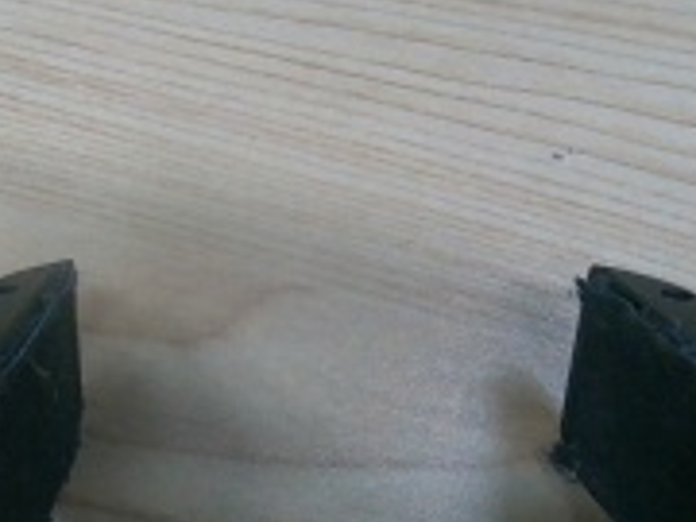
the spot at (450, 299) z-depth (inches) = 5
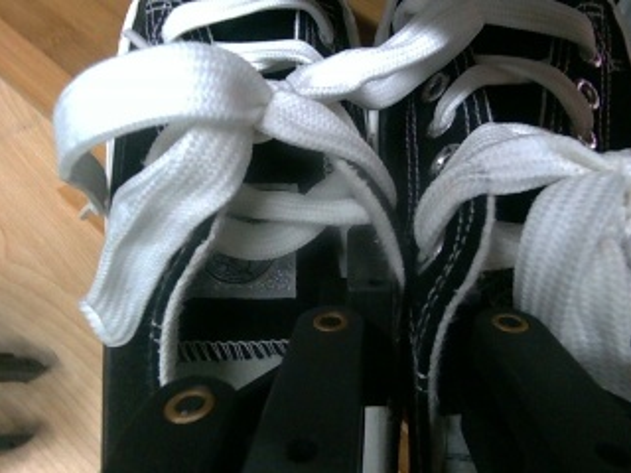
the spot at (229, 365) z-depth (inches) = 4
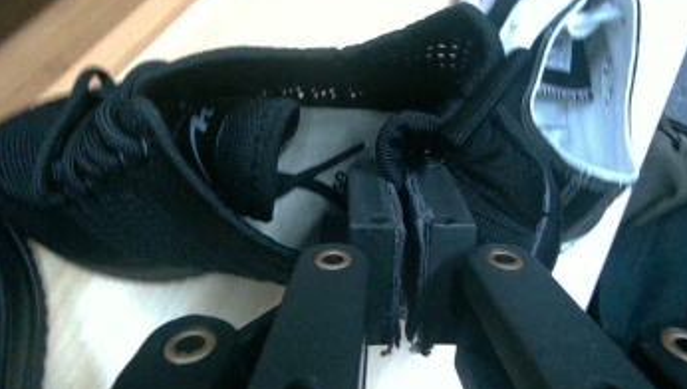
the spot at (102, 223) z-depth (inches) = 7
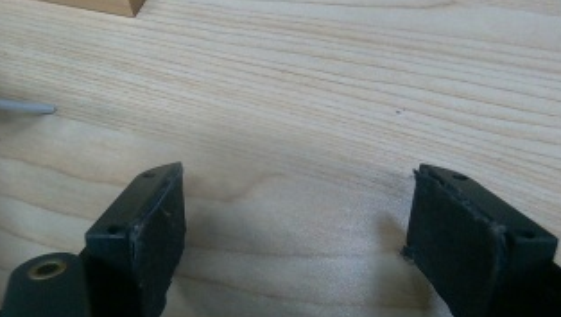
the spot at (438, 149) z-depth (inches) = 5
